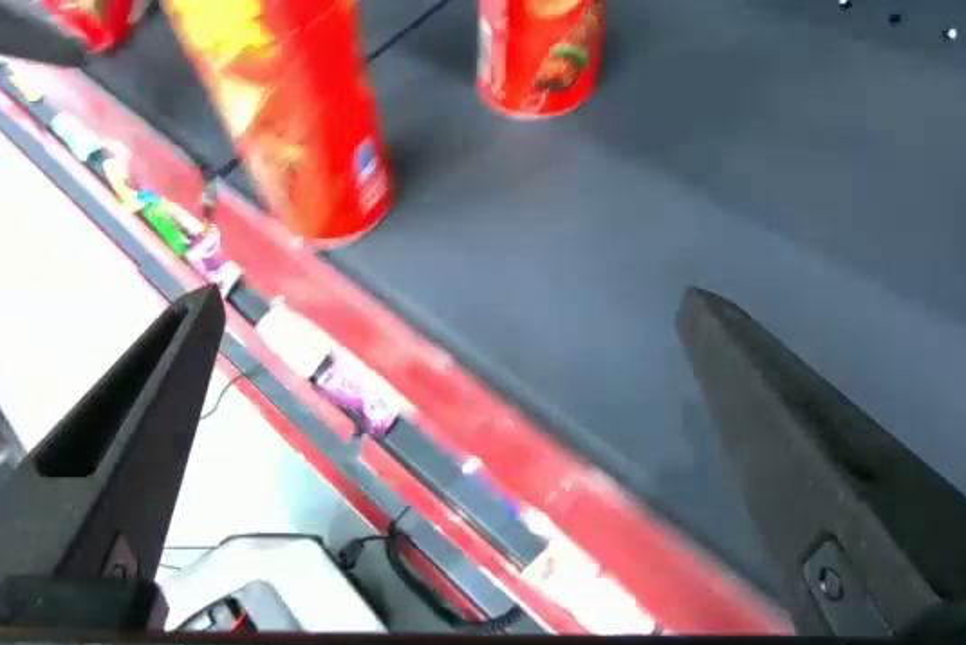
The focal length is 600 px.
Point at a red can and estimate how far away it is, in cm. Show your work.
Position in the image: (542, 35)
Endpoints: (479, 58), (600, 58)
Apparent span = 600 − 479 = 121 px
True span ≈ 6.2 cm
Distance = focal length × true span / apparent span = 600 × 6.2 / 121 = 30.7 cm
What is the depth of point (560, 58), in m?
0.292
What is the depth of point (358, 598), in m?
0.898
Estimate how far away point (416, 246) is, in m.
0.296
